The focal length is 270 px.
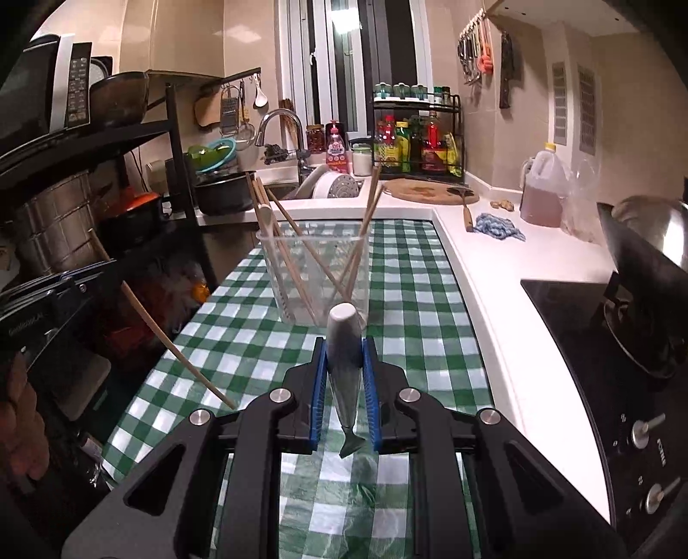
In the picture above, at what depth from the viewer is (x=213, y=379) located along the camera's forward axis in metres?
0.315

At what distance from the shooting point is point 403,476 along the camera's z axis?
202 millimetres

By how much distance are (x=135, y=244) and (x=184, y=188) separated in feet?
0.827

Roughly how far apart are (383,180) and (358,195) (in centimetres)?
21.8

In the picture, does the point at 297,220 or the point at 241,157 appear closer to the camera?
the point at 297,220

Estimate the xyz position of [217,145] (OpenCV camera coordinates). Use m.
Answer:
(-0.604, -0.650, 1.039)

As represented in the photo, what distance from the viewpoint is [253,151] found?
3.998 ft

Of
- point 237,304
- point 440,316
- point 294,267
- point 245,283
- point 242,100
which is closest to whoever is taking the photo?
point 294,267

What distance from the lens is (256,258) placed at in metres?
0.618

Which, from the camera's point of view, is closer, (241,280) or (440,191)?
(241,280)

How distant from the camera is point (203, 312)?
1.450 ft

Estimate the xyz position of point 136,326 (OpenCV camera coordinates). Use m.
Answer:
(-0.670, 0.145, 0.652)

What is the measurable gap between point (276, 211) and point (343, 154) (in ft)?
1.792

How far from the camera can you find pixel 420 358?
334 mm

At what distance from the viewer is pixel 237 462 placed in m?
0.051

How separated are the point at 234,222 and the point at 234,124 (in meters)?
0.747

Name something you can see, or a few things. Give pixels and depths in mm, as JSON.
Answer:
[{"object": "white-handled utensil", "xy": [344, 343], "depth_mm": 108}, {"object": "holder", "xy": [315, 274], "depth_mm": 354}]

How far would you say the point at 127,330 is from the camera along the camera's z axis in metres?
0.613
